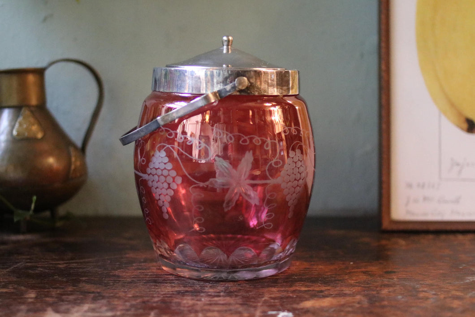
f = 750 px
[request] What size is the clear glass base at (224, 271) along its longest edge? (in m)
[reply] 0.097 metres
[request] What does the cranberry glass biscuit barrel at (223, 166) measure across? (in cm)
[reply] 13.5 centimetres
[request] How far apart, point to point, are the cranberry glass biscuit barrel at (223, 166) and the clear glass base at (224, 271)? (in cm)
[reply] 8.5 centimetres
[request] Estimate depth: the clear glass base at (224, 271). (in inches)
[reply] 22.7 inches
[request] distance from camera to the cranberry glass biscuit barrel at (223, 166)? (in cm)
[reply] 55.3 centimetres
